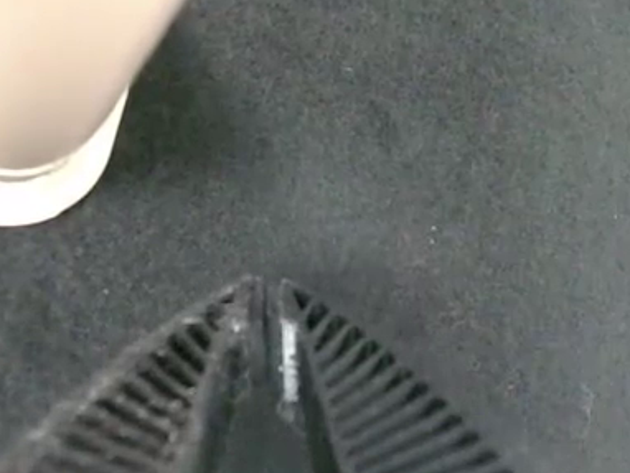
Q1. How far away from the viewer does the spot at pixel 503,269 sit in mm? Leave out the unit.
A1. 160

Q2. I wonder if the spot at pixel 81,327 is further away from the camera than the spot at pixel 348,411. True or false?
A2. True.

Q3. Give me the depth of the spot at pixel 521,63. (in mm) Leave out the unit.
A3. 167

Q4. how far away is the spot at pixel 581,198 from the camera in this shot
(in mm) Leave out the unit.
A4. 169

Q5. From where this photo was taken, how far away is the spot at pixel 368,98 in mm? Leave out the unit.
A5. 153

